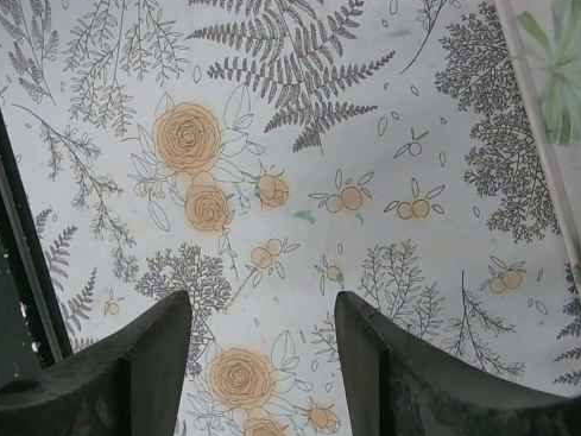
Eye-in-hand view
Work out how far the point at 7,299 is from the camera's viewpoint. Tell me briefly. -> Maybe 11.6 in.
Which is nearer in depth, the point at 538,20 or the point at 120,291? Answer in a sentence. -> That's the point at 538,20.
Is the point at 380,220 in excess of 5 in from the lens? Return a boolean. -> True
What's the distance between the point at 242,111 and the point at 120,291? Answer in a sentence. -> That's roughly 5.3 in.
